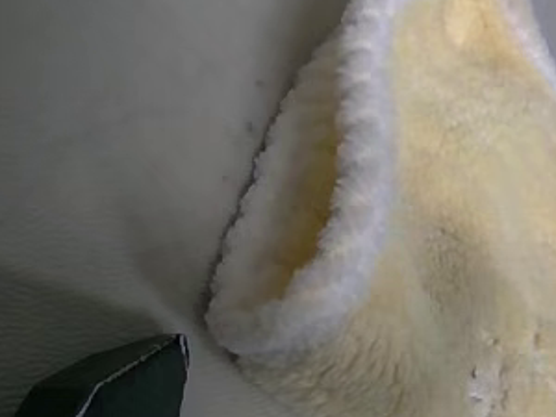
Is the point at (538,99) set back farther from the camera than the point at (30,23)? Yes or no?
Answer: Yes
What depth does the camera see the point at (430,343) at in centimeters? Round it. Leave out the unit.
Answer: 12
What's the spatial distance between the point at (430,343) and the point at (30,23) in centimeters? Round it. Leave out the unit.
Answer: 8
